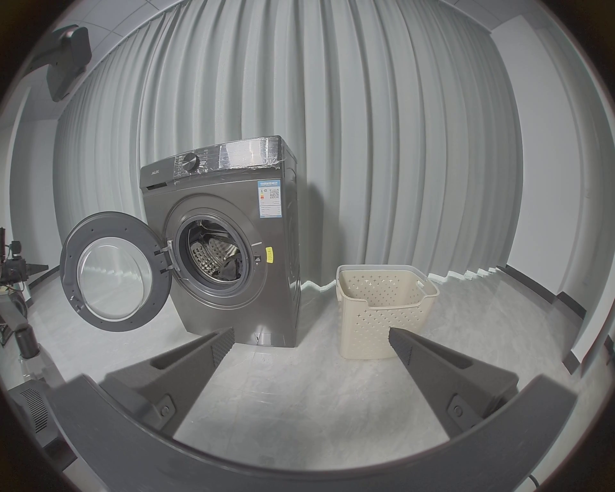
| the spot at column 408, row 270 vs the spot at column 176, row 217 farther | The spot at column 408, row 270. |
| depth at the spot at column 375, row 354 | 59.5 centimetres. |
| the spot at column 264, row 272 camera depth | 56.0 centimetres. |
